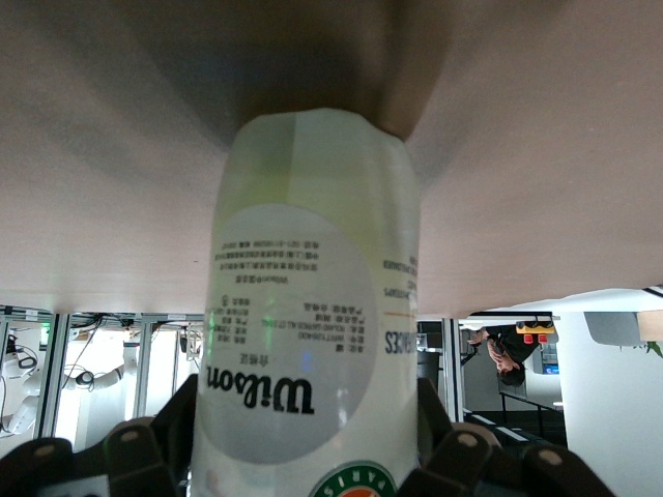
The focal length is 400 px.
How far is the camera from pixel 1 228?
24.9 cm

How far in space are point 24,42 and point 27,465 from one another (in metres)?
0.098

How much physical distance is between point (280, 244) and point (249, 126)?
3.9 cm

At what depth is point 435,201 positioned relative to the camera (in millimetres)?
198

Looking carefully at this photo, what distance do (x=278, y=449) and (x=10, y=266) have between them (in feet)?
1.351

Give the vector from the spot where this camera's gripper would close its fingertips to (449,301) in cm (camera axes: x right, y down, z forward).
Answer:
(22.5, 3.0, 59.2)

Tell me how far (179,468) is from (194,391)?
0.024m

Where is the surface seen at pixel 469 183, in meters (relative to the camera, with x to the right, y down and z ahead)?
(0.059, -0.030, 0.174)

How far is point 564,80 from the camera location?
0.341ft

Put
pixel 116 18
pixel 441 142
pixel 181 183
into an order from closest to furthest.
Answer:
pixel 116 18
pixel 441 142
pixel 181 183

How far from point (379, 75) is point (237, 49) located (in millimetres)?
35

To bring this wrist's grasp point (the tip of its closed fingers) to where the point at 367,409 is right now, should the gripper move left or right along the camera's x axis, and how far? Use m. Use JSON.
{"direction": "right", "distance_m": 0.019}

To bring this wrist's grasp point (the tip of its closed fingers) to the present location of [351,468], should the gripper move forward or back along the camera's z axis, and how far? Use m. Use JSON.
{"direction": "back", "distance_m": 0.057}

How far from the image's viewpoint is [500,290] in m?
0.587

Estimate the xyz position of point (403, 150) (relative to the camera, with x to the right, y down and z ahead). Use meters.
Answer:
(0.022, -0.033, 0.130)

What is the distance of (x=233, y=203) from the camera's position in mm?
122

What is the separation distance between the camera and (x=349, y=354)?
111 mm

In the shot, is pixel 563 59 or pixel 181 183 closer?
pixel 563 59

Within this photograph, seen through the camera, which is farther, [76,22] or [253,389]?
[253,389]

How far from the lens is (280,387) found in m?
0.108

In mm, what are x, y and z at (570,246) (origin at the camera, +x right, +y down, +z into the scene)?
(174, -4, 295)

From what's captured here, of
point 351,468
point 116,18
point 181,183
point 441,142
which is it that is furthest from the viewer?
point 181,183

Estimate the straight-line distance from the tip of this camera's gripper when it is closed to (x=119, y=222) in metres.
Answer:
0.159

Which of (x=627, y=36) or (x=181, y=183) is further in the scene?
(x=181, y=183)

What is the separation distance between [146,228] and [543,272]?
0.380 meters

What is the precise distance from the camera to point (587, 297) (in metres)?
0.802

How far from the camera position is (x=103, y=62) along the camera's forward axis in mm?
98
